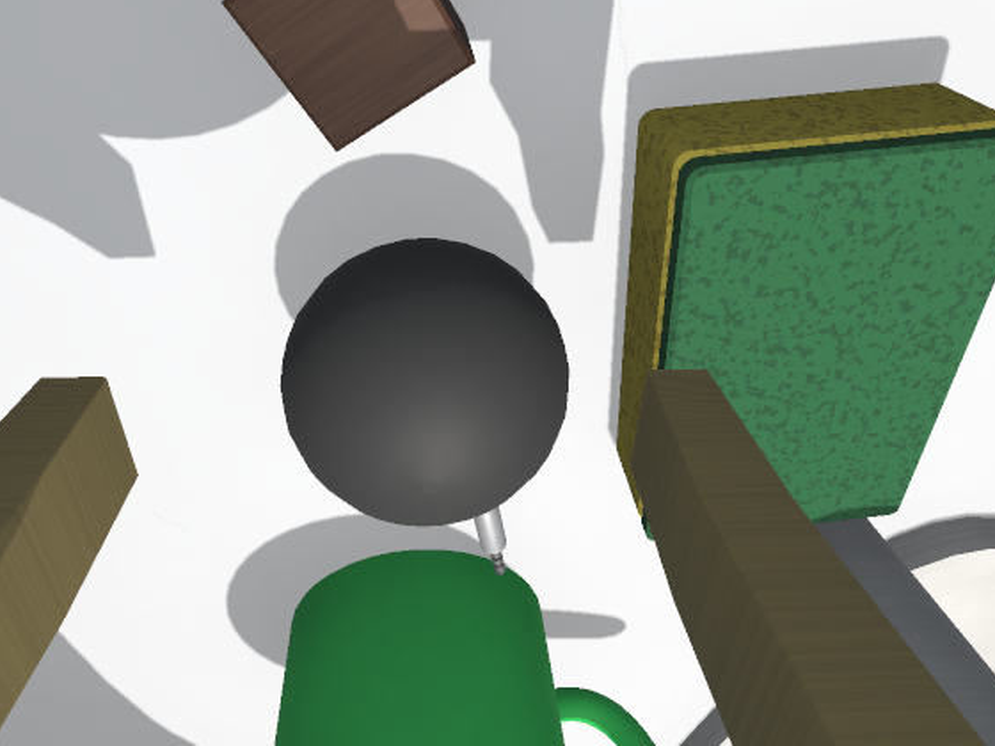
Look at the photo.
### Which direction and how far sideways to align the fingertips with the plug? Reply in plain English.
Approximately 2.1 cm to the right.

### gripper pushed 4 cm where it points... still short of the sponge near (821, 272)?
No

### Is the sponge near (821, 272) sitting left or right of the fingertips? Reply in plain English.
Looks like right.

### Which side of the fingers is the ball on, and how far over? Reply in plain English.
That's 0.7 cm to the right.

